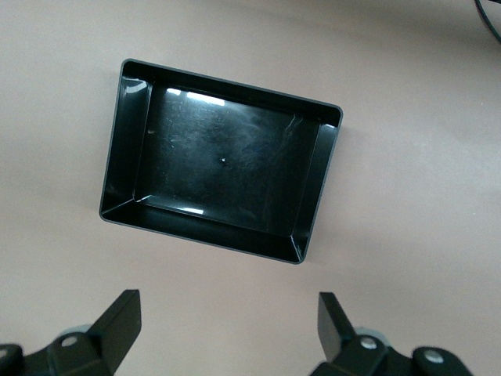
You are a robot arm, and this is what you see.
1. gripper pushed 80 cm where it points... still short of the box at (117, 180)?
No
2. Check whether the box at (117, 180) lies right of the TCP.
No
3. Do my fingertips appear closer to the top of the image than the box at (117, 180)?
No
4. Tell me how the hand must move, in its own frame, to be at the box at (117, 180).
Left by 20.4 cm / up by 3.6 cm / forward by 33.3 cm
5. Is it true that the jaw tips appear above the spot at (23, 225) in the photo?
No
